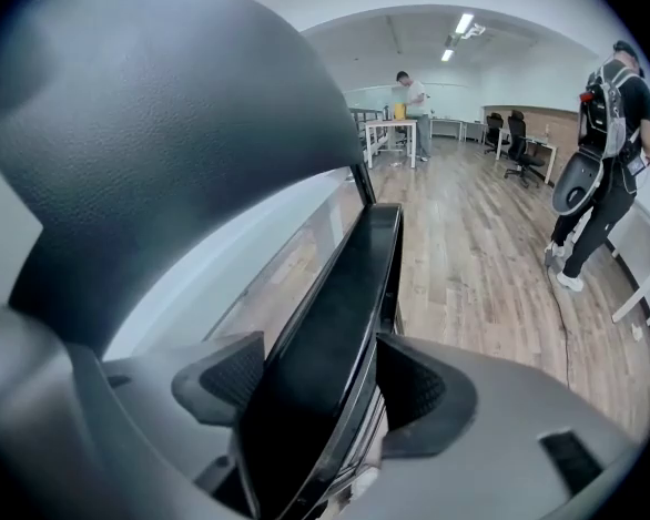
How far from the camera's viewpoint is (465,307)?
748 millimetres

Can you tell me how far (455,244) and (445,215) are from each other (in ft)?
1.36

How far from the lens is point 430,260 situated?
1029 mm

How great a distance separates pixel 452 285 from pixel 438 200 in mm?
1151

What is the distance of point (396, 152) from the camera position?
3382 mm

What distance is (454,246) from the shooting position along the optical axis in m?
1.06

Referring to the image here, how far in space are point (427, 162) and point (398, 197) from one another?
1788mm

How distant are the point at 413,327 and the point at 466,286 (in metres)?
0.44

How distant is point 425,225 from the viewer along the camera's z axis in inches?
50.92

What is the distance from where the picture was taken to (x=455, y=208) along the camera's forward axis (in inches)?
54.82

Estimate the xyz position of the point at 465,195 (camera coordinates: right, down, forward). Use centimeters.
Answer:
(163.3, -72.3, 155.0)

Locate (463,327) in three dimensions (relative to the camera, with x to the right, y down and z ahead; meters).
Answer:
(0.690, 0.343, 0.681)

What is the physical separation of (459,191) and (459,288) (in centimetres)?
152.7

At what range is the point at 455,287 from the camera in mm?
845

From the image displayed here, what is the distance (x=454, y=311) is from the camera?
755 mm

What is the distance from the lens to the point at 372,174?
2.39 metres

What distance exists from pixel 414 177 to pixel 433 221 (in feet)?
3.77

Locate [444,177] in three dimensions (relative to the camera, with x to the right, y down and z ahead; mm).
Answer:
(1713, -1147, 1963)
